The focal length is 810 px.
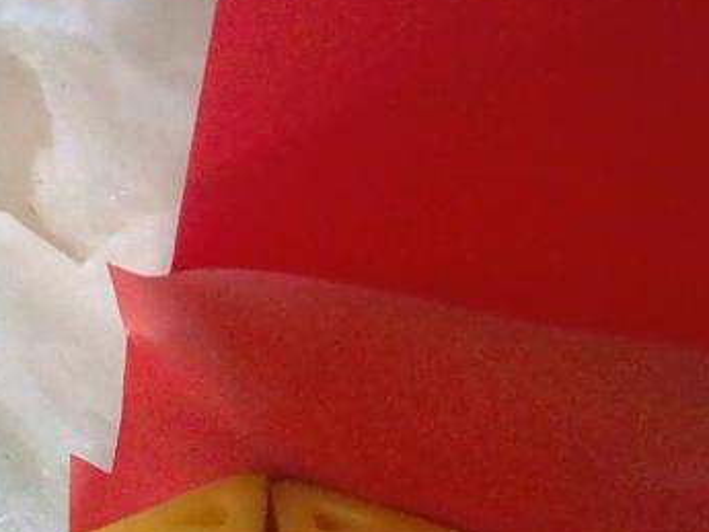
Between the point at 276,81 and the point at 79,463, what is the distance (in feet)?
0.239

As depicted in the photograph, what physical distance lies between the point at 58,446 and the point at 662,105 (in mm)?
99

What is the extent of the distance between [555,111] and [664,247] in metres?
0.012

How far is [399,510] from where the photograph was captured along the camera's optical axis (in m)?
0.082

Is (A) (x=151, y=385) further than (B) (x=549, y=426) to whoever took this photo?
Yes

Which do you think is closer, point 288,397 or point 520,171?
point 520,171

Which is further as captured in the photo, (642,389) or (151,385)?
(151,385)

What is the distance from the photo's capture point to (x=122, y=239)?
3.71 inches

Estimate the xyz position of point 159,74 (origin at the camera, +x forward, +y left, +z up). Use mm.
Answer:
(82, 20, 20)

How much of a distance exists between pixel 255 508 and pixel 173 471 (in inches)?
0.93

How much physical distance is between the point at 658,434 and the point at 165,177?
2.11 inches

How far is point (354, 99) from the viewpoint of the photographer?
0.224 ft

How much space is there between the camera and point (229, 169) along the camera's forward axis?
0.078m

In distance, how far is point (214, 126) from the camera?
3.05 inches

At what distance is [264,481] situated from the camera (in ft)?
0.285

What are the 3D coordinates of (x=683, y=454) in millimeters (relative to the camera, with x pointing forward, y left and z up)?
(65, -25, -14)

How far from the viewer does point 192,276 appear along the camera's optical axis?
0.283 ft

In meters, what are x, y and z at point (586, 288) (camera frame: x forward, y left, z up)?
(0.064, -0.018, -0.002)

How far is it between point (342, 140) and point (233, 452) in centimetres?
4.1

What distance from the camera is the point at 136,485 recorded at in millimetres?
108

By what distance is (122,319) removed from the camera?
0.324 feet
